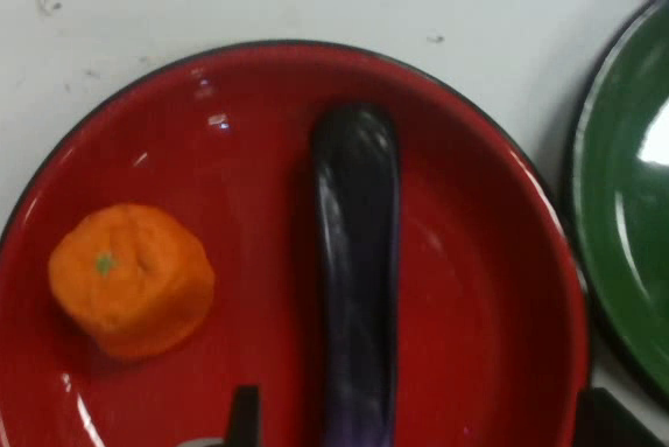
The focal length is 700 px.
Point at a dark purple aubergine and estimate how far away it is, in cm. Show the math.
Pixel: (357, 293)
Opposite edges: (325, 312), (397, 310)
Apparent size = √((397 − 325)² + (312 − 310)²) = 72 px
True size ≈ 3.0 cm
Distance from the camera = focal length × true size / apparent size = 700 × 3.0 / 72 = 29.2 cm
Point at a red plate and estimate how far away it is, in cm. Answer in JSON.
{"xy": [483, 339], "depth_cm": 29.9}
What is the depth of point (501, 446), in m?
0.286
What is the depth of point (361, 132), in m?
0.298
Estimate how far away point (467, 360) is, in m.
0.298
